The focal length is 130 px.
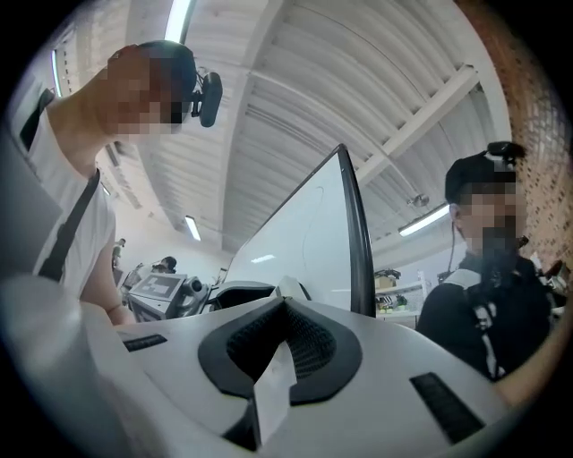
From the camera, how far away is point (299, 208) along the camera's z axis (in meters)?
0.409

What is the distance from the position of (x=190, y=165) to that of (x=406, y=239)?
4.751m

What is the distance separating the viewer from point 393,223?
2.245 metres

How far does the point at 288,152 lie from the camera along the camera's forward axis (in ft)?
5.354

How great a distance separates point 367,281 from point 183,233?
5110 mm

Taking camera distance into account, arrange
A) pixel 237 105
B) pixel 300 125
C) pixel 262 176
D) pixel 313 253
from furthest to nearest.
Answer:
pixel 262 176, pixel 300 125, pixel 237 105, pixel 313 253

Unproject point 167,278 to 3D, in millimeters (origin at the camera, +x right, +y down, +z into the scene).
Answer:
(-167, 76, 151)

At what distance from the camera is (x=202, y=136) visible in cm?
155.4

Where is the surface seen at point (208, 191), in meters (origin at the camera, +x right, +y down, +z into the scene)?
(-1.550, -0.694, 2.507)

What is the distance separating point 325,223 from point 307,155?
5.439 feet

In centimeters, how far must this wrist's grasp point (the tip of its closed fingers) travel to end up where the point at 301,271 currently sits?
15.6

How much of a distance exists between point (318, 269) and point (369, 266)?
0.088 metres

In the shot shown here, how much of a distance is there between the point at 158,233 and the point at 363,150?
5.550 metres

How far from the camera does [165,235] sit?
3522mm

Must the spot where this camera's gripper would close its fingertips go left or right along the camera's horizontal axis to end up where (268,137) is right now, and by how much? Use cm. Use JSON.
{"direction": "left", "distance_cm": 19.2}

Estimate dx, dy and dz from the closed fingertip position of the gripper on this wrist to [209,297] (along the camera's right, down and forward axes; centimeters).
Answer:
(-10.4, 5.3, 6.5)

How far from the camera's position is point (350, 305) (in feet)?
0.432

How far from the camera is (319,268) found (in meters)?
0.211

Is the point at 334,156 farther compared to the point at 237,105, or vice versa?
the point at 237,105

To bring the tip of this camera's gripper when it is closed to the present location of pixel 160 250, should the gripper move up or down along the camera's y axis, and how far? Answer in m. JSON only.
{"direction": "down", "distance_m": 0.718}

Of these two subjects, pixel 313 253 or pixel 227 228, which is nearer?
pixel 313 253

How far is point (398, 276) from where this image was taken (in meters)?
2.338

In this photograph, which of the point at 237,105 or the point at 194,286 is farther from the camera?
the point at 237,105

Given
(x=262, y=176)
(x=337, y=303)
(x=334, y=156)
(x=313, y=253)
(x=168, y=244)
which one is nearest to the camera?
(x=337, y=303)

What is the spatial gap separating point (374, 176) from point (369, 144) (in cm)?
40.6

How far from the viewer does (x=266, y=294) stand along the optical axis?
0.203m

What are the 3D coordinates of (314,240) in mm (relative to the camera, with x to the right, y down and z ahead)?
(60, 28, 261)
